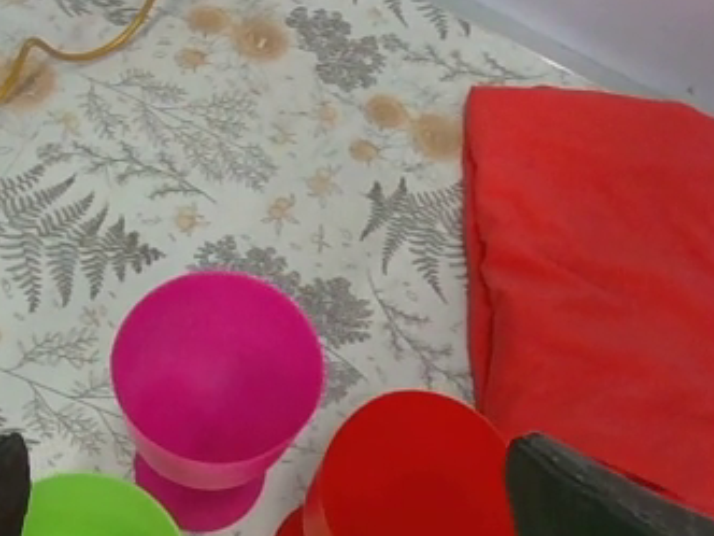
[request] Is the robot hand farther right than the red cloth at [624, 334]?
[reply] Nope
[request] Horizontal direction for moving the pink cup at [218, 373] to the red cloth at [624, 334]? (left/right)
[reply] right
